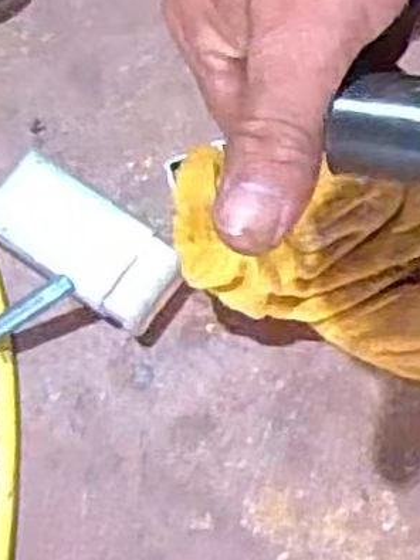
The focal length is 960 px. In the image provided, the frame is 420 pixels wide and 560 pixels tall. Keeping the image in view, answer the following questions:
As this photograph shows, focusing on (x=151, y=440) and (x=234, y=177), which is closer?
(x=234, y=177)

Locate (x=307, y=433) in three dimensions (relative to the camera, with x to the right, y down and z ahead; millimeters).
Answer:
(43, 68, 425)

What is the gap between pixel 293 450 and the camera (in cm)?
42.4

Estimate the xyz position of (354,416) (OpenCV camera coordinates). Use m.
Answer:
(0.064, 0.061, 0.425)

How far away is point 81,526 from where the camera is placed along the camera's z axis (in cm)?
42.3

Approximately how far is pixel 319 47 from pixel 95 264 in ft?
0.700

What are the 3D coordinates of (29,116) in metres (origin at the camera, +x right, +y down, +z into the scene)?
(-0.088, -0.080, 0.475)

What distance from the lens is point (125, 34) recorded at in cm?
48.5

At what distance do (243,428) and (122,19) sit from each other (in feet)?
0.710

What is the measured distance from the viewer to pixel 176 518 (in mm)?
420

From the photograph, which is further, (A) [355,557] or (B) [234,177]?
(A) [355,557]

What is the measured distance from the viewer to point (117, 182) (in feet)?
1.513

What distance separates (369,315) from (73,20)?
0.711ft

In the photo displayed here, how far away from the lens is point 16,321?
1.405 ft

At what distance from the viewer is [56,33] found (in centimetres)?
48.9

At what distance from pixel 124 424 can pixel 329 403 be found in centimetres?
9.3

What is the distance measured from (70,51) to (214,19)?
251 mm

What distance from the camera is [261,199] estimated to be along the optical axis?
24.0 cm

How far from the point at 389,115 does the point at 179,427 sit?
0.734ft

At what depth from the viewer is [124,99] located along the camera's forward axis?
47.6cm

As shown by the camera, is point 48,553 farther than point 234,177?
Yes
